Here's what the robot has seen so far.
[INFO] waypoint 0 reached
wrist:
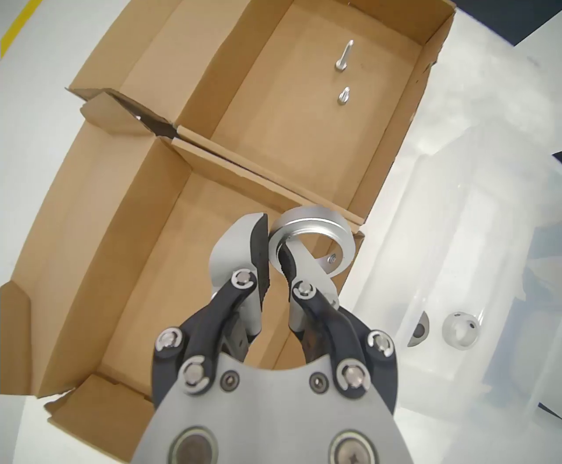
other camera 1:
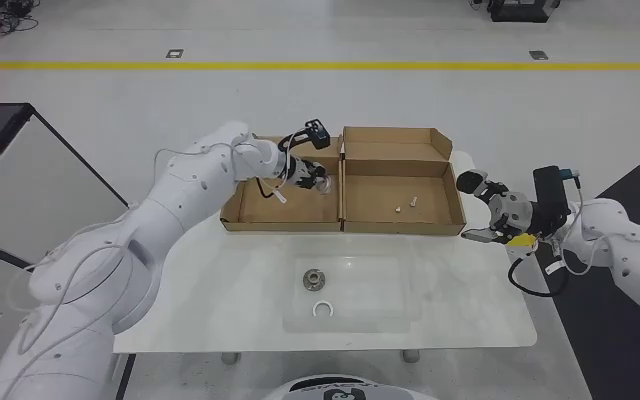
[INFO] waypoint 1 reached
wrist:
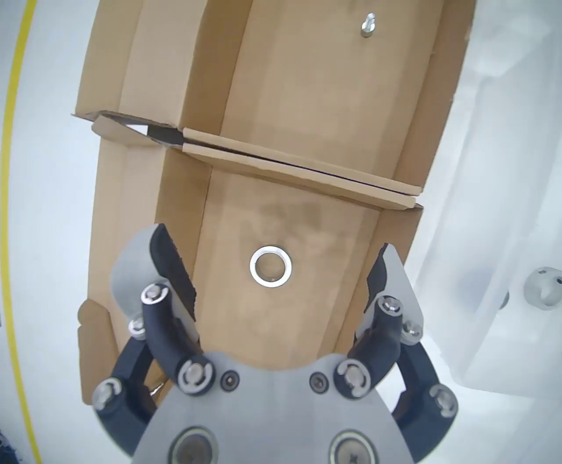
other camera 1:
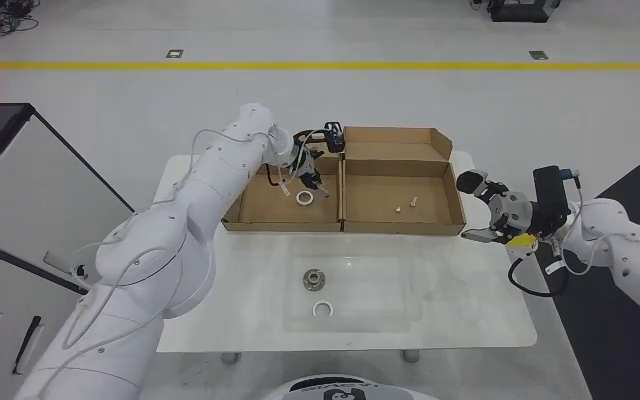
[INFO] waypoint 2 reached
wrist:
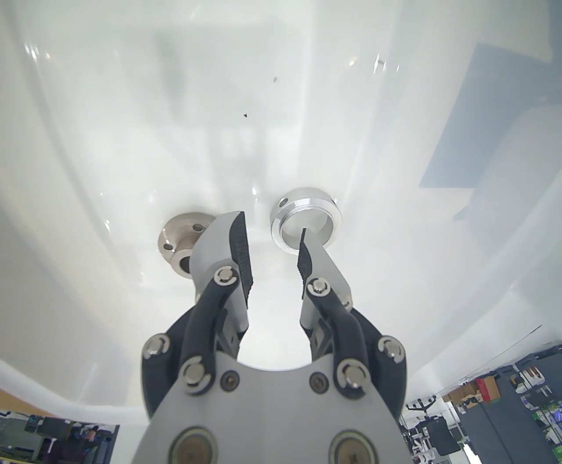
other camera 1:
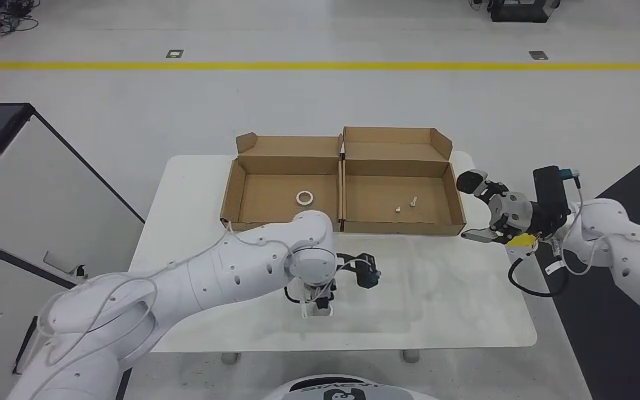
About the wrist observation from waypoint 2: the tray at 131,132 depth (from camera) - 4.4 inches.
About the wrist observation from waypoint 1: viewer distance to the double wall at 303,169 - 6.8 inches.
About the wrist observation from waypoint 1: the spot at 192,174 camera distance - 8.9 inches.
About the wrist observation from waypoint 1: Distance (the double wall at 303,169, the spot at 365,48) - 6.4 inches.
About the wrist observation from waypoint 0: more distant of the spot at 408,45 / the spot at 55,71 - The spot at 55,71.
